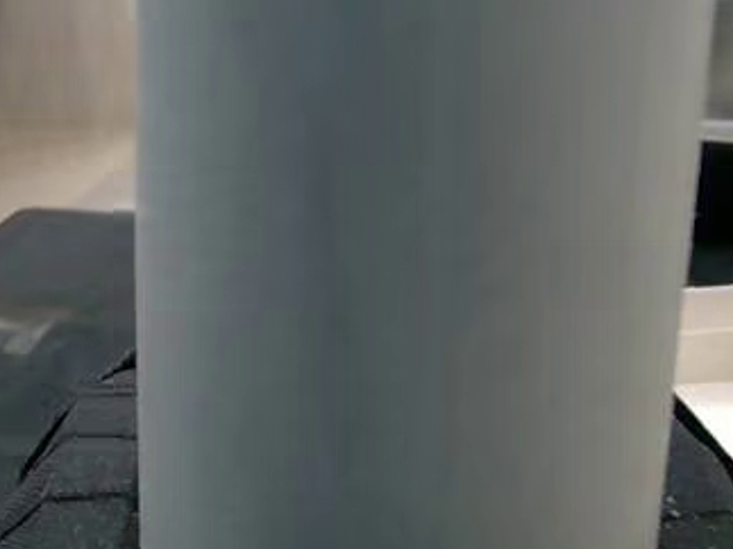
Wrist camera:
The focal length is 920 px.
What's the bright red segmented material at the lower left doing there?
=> The segmented material at the lower left is dark grey to black, not red.
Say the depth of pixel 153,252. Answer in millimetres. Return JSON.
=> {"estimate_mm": 57}
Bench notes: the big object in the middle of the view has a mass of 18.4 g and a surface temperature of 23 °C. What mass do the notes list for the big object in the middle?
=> The notes list its mass as 18.4 g.
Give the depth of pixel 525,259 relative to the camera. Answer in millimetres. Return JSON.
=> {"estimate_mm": 54}
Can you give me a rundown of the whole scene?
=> A smooth grey, upright, column-like object fills most of the frame and hides whatever is behind it. Dark segmented material shows low on the left, with more dark material low on the right. There are pale surfaces at the upper left and along the right edge.
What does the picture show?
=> It's a close-up of a plain grey upright surface blocking most of the view, with dark and pale bits of the surroundings visible on both sides.
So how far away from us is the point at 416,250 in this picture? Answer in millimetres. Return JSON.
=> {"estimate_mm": 53}
